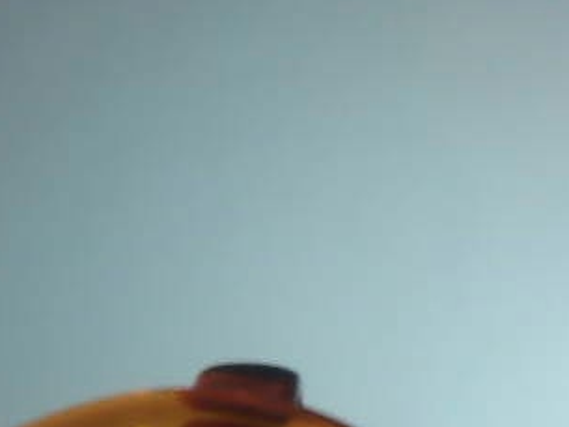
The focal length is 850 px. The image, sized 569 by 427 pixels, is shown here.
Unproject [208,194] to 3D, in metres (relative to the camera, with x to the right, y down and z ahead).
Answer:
(-0.046, -0.011, 0.511)

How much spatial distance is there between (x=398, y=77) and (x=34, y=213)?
23.4 cm

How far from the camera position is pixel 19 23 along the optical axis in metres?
0.522

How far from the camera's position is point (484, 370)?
1.652 ft

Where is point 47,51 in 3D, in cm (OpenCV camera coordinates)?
(-14.2, -9.7, 52.0)

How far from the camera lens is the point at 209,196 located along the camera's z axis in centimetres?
51.1

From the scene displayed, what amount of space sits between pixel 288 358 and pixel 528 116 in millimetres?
209

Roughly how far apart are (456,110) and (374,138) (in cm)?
5.4

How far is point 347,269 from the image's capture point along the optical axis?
1.667 ft

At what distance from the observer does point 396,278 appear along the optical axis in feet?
1.669

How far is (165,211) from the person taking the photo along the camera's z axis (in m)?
0.509

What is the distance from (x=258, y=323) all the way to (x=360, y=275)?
0.068 meters

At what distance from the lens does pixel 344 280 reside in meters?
0.507

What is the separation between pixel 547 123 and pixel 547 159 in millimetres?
22

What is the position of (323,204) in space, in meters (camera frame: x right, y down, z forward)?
(0.024, -0.006, 0.513)

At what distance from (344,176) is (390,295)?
7.8 centimetres

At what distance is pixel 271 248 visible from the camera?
50.8cm

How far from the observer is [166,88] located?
52.0 centimetres
